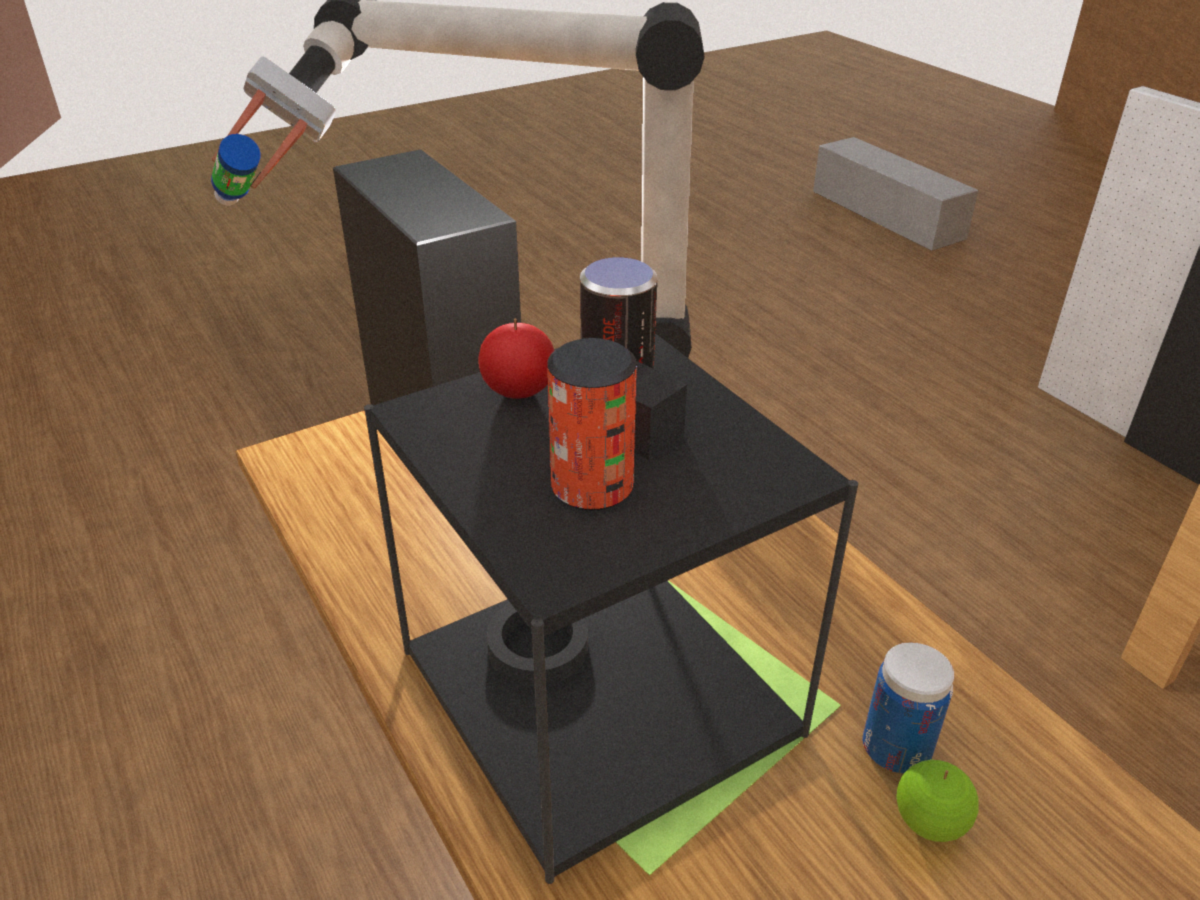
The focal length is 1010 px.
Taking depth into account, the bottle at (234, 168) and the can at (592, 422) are 69.9cm apart.
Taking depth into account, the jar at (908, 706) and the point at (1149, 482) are 224.9cm apart.
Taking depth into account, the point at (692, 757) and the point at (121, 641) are 179.2cm apart.
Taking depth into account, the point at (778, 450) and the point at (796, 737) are 32.7cm apart.
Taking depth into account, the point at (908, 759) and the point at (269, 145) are 470.8cm apart.
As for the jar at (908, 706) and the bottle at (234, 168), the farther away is the bottle.
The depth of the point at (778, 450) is 85.8cm.
